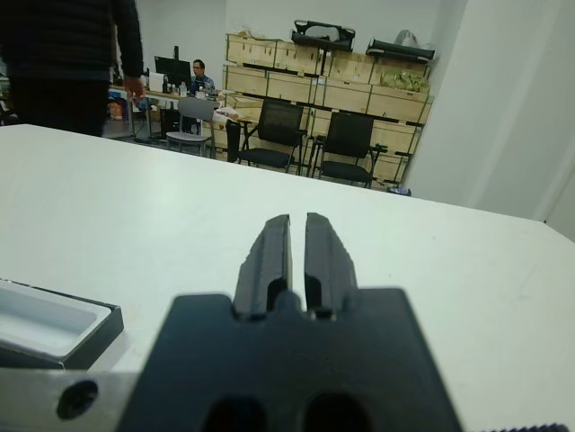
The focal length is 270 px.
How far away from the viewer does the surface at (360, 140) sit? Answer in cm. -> 237.8 centimeters.
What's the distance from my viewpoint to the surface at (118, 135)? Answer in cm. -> 341.7 centimeters.
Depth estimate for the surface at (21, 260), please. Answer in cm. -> 23.9 centimeters.
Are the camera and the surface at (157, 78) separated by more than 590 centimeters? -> No.
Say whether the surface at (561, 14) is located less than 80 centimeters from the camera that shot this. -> No.
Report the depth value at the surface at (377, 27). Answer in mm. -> 2444 millimeters.
